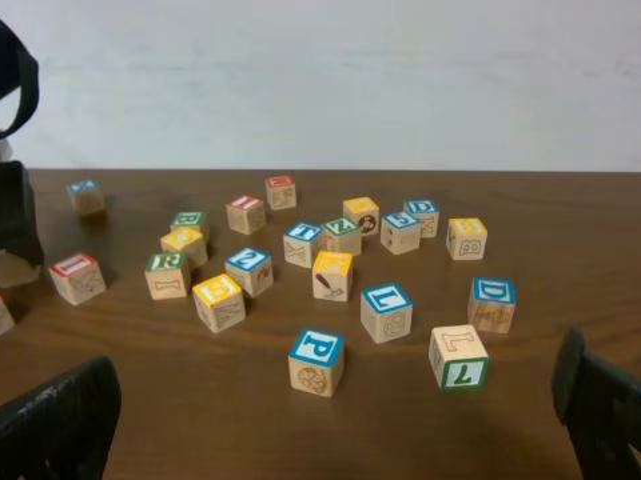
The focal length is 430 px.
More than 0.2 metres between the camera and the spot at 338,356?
yes
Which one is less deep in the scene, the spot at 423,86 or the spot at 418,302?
spot at 418,302
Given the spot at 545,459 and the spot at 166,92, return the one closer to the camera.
spot at 545,459
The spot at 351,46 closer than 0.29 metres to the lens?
no
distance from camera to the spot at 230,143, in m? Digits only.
0.619
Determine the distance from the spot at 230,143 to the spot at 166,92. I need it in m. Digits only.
0.105
